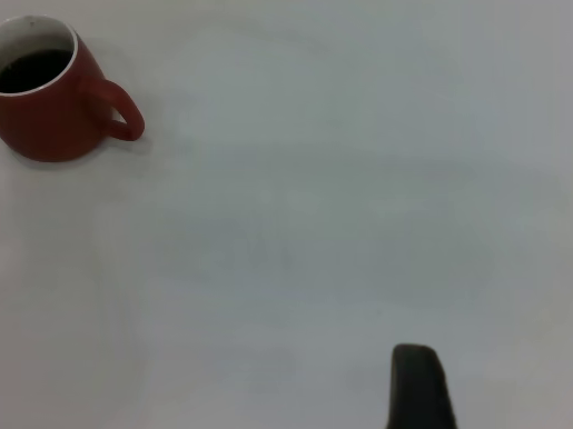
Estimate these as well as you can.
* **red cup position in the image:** (43, 101)
